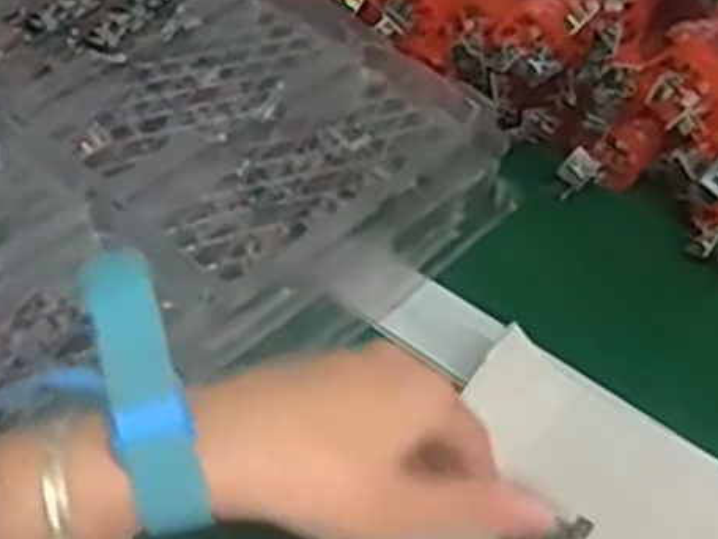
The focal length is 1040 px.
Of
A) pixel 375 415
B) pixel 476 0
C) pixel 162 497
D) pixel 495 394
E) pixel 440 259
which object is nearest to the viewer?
pixel 162 497

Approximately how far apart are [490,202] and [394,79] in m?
0.095

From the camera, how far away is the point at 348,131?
1.836 ft

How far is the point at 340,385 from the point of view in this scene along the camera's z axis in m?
0.351

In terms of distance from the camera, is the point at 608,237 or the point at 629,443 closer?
the point at 629,443

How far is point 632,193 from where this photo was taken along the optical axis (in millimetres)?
588

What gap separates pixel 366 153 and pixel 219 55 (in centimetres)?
11.7

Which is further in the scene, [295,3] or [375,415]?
[295,3]

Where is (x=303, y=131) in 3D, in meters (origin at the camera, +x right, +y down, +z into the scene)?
(-0.030, -0.075, 0.562)

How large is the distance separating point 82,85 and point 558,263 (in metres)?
0.292

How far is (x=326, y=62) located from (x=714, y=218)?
0.230 metres

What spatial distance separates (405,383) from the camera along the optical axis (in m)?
0.358

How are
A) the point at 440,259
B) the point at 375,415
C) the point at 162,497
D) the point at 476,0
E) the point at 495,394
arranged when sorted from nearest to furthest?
the point at 162,497
the point at 375,415
the point at 495,394
the point at 440,259
the point at 476,0

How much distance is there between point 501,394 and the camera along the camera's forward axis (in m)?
0.474

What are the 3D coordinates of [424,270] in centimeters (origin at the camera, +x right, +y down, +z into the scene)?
(3.4, 0.0, 54.4)

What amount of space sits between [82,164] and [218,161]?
0.069m

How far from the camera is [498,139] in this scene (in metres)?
0.551

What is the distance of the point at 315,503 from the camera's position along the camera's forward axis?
0.335 meters

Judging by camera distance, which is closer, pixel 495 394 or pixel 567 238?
pixel 495 394

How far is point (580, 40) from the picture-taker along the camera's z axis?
537 mm

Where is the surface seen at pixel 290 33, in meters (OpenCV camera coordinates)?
(-0.041, -0.142, 0.620)

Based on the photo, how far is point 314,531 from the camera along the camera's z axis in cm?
33.8

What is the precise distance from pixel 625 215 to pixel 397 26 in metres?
0.171
